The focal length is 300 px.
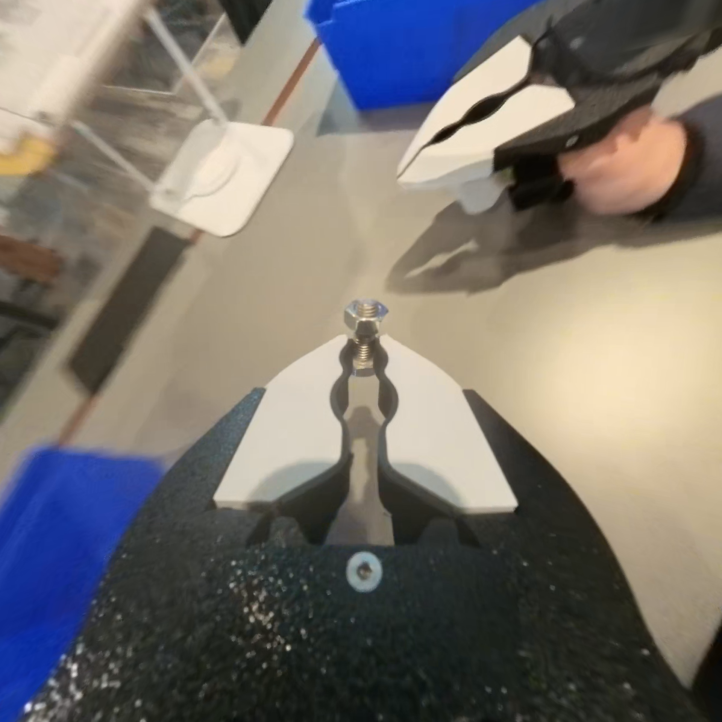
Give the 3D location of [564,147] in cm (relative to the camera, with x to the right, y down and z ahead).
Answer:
(10.5, -11.0, 15.6)

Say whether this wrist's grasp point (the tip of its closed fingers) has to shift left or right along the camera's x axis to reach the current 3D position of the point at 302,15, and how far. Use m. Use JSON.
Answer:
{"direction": "left", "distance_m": 0.091}

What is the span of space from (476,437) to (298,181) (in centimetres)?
39.9

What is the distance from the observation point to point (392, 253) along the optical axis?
0.302 m

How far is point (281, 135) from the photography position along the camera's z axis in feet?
1.333

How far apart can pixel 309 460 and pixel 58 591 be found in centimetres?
44.8

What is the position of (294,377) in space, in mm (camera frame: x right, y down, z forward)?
(-22, 6, 101)

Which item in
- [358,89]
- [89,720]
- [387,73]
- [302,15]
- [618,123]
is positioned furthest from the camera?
[302,15]

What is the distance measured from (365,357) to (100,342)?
1.570 feet

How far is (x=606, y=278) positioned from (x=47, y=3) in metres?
0.524

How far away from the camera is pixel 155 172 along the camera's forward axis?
1832mm

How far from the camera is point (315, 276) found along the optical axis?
12.94 inches

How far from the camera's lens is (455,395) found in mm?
94

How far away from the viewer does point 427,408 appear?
0.291 feet

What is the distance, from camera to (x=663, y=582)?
0.583 ft

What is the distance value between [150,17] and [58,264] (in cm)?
231.6

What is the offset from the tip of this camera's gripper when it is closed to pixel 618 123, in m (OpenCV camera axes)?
(0.138, -0.119, 0.019)

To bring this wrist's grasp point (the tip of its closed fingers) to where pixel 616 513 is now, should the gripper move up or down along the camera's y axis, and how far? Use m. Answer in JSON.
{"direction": "down", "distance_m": 0.106}

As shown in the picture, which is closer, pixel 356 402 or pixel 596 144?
pixel 596 144

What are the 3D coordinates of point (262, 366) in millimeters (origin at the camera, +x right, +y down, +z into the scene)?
(-105, 6, 321)

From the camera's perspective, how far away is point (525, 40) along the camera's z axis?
16.7 centimetres

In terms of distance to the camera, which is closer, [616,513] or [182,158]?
[616,513]

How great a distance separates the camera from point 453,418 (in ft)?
0.279

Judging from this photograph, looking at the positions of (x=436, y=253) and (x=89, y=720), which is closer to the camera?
(x=89, y=720)

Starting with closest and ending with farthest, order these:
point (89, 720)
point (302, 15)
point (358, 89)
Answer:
point (89, 720) → point (358, 89) → point (302, 15)

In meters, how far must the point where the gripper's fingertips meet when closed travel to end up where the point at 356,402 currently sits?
0.138

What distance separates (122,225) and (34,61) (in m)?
1.998
